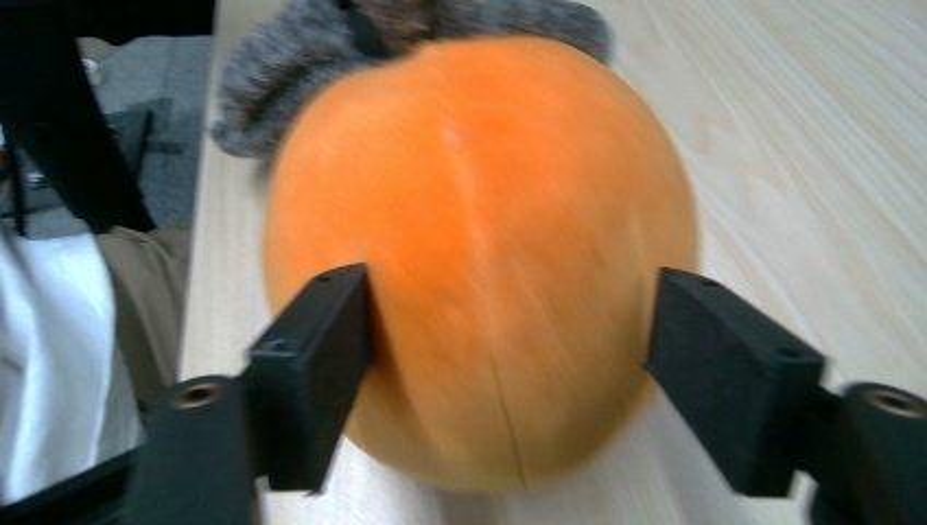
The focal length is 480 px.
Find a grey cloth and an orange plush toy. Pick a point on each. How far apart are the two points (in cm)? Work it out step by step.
Grey cloth: pixel (300, 51), depth ≈ 16.3 cm
Orange plush toy: pixel (477, 173), depth ≈ 8.5 cm
Difference across the image ≈ 8.2 cm
Depth difference = 16.3 − 8.5 = 7.8 cm
Total distance = √(difference across the image² + depth difference²) = √(8.2² + 7.8²) = 11.3 cm
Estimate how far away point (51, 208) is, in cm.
110.2
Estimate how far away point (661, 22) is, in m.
0.281
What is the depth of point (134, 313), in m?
0.272
